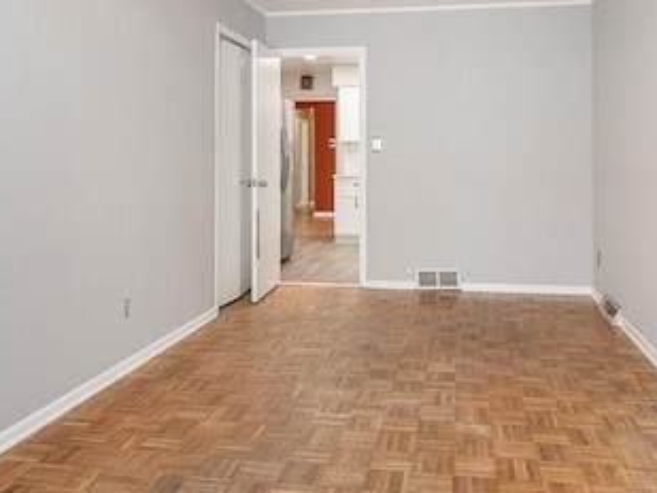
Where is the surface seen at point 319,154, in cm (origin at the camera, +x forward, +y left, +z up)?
(1317, 16, 195)

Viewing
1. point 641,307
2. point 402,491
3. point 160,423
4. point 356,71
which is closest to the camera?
point 402,491

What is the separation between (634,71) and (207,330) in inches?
134

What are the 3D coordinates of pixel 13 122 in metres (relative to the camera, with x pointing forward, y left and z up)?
(2.70, 1.31, 0.53)

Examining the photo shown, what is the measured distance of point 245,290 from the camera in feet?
18.8

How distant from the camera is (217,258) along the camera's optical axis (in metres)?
5.02

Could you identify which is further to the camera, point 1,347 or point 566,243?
point 566,243

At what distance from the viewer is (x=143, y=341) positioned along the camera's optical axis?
392 cm

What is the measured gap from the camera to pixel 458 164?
5.79m

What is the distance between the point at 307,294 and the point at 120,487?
134 inches

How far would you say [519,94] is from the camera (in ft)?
18.3

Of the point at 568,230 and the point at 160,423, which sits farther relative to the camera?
the point at 568,230

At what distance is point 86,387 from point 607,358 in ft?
9.62

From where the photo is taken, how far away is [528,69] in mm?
5536

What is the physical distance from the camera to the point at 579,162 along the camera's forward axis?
18.2ft

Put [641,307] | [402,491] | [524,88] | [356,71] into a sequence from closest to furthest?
[402,491] < [641,307] < [524,88] < [356,71]

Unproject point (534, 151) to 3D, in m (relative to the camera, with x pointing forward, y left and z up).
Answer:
(5.63, -1.84, 0.86)

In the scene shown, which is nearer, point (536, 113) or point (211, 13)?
point (211, 13)

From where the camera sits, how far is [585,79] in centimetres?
545

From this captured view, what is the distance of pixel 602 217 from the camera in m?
5.20

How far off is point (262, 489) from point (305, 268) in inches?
188

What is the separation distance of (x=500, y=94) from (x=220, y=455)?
4129 millimetres

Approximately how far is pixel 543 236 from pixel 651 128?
2.06 meters
